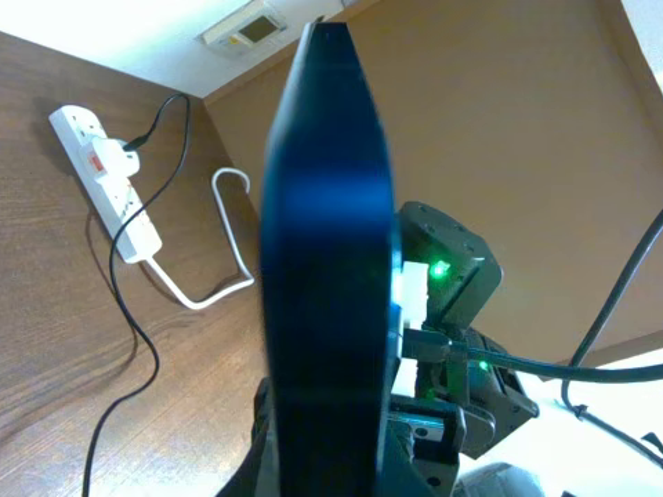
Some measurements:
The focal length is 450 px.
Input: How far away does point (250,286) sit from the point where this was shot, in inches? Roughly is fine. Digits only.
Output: 33
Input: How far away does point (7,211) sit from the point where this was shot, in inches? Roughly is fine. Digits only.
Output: 17
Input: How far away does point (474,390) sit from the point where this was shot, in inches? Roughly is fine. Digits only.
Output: 11
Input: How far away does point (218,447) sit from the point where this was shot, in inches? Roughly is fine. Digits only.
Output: 23
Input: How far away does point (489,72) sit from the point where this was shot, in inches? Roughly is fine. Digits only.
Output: 33
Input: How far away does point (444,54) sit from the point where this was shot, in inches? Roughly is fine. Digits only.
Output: 34
